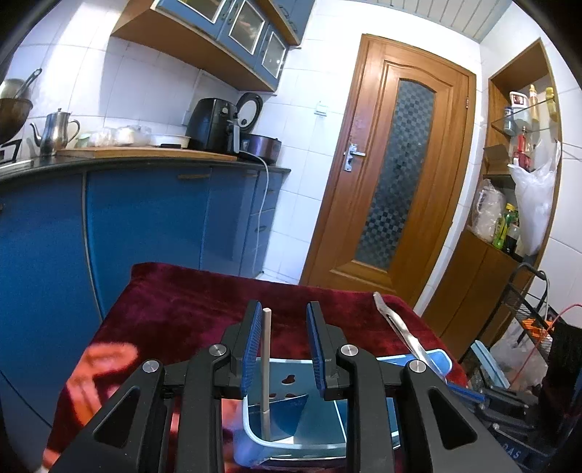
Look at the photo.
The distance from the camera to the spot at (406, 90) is 1008 mm.
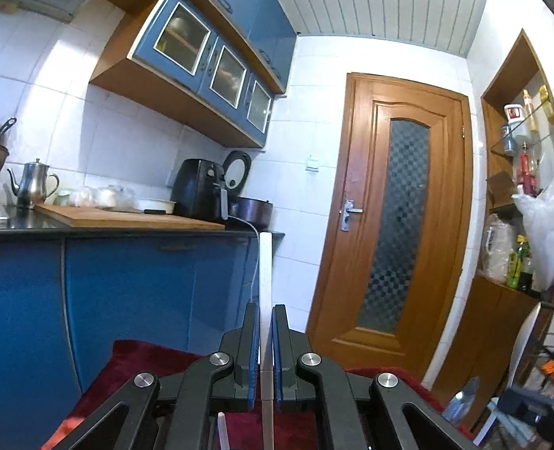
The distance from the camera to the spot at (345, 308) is 1345 mm.
